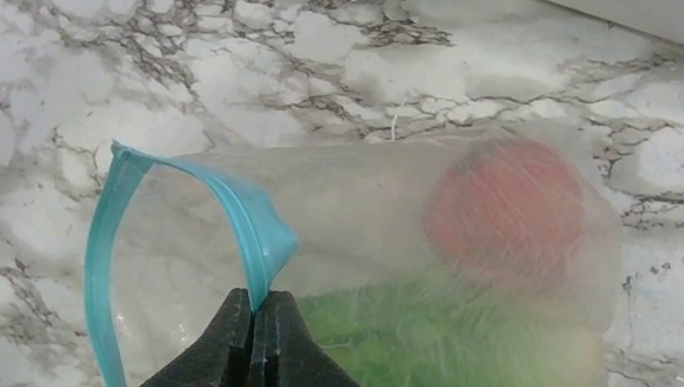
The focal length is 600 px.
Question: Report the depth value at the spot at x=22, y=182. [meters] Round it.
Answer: 0.50m

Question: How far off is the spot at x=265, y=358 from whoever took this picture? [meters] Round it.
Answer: 0.10m

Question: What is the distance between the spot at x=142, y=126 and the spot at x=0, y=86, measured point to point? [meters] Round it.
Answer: 0.17m

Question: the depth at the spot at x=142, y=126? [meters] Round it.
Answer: 0.49m

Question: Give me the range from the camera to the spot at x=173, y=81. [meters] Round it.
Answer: 0.49m

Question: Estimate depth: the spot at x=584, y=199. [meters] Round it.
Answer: 0.38m

